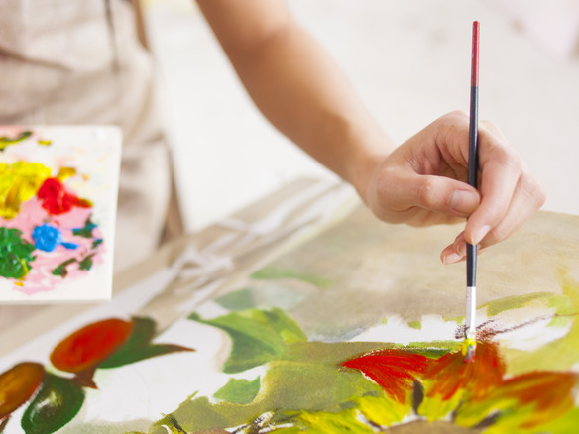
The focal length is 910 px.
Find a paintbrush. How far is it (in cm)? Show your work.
Location: (472, 250)
Edges: (469, 360), (475, 21)
Apparent span = √((475 - 469)² + (360 - 21)²) = 339 px
Actual span ≈ 18.8 cm
Distance = focal length · actual span / apparent span = 910 · 18.8 / 339 = 50.5 cm
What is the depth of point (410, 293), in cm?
55.6
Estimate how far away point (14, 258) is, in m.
0.526
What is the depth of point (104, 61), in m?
0.759
